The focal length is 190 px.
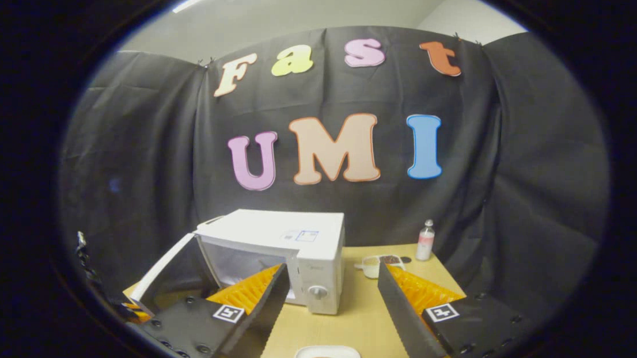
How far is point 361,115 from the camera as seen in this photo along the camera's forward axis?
0.74 meters

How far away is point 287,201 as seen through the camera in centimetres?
84.8

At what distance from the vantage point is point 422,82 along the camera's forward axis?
25.71 inches

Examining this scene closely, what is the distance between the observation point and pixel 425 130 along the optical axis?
69.4 cm

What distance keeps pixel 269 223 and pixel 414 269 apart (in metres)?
0.56

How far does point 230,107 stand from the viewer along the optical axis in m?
0.80

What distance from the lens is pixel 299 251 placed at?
365 mm

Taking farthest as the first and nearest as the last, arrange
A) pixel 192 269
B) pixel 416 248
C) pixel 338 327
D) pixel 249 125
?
pixel 249 125
pixel 416 248
pixel 192 269
pixel 338 327

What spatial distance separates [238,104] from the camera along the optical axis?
79.8cm

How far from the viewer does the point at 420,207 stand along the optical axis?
747mm

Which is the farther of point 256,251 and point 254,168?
point 254,168

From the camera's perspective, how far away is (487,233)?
2.029 feet

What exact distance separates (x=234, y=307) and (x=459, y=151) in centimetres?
94.5

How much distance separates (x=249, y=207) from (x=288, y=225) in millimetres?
442

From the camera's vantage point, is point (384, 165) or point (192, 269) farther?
point (384, 165)

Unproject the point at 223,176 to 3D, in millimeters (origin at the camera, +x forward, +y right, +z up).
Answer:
(853, -483, 20)

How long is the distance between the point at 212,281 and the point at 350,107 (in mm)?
928

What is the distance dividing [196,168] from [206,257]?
24.06 inches

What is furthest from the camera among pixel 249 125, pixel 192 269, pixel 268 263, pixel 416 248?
pixel 249 125

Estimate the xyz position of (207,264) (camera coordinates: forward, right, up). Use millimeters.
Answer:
(448, -359, -295)

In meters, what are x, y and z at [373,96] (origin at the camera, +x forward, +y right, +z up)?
(0.716, 0.233, 0.419)

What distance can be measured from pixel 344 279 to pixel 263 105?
898 mm

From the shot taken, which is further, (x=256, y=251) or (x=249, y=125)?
(x=249, y=125)
